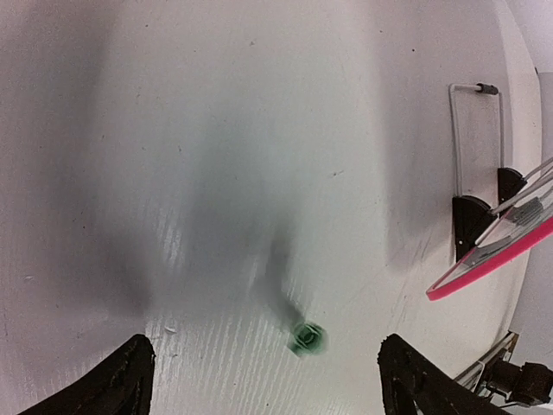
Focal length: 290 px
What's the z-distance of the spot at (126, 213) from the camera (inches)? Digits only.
3.9
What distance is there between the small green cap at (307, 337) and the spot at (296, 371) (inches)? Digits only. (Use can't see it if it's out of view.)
0.9
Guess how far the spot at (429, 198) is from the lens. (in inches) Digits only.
7.8
